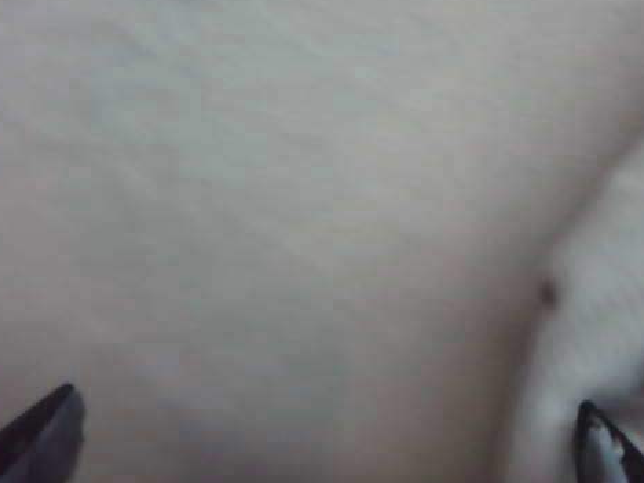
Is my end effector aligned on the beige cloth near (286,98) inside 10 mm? No
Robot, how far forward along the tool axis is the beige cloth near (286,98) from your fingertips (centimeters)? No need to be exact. 10
